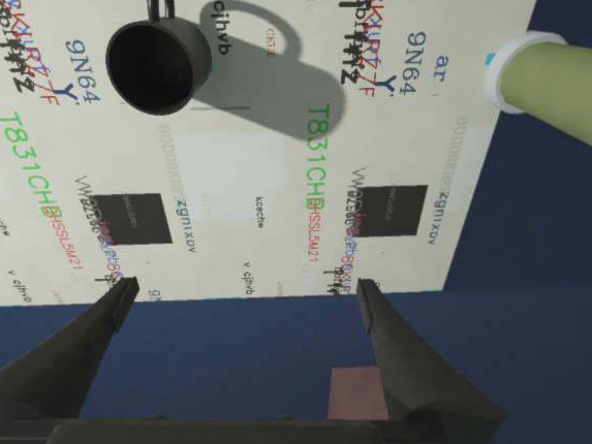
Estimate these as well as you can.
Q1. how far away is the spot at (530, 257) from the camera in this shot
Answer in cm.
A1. The distance between the lens and the spot at (530, 257) is 156 cm.

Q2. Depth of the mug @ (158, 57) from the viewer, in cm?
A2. The z-distance from the camera to the mug @ (158, 57) is 38 cm.

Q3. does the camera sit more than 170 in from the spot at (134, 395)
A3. No.

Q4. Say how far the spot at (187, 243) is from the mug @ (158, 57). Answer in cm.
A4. From the spot at (187, 243) to the mug @ (158, 57) it is 27 cm.

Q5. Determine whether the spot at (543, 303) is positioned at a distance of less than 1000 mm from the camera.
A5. No.

